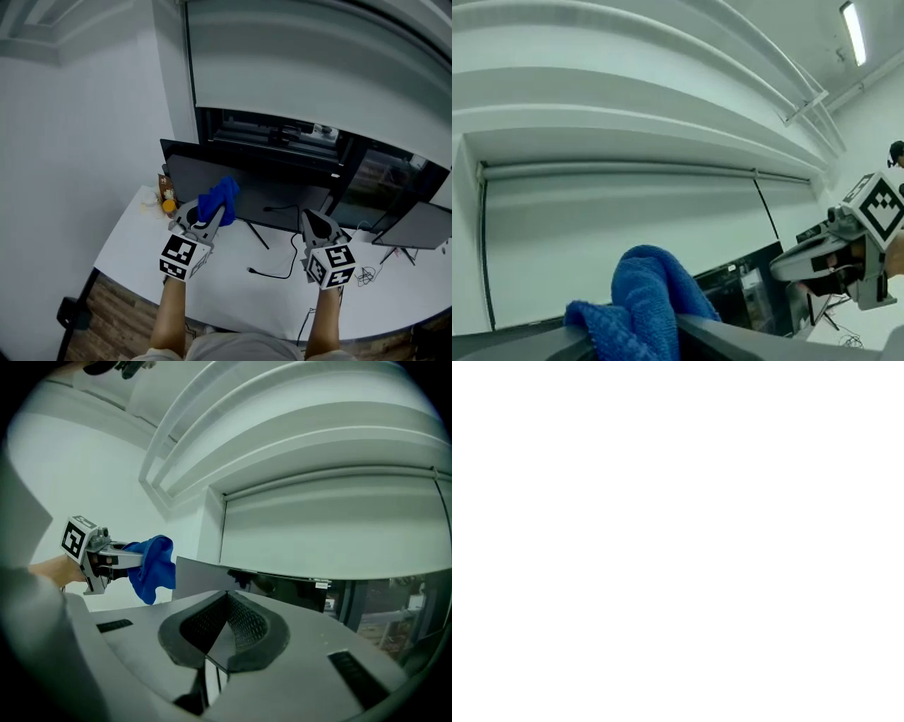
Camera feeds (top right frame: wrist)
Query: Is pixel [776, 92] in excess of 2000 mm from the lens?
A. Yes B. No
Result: B
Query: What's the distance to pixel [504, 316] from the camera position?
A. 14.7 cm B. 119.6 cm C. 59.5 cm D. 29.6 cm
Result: D
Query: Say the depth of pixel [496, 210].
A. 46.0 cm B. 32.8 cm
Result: A
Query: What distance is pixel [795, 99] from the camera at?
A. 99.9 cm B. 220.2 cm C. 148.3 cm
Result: C
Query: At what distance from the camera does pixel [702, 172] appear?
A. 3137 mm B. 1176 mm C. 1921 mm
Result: B
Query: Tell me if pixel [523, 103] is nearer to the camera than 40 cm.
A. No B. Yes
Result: A
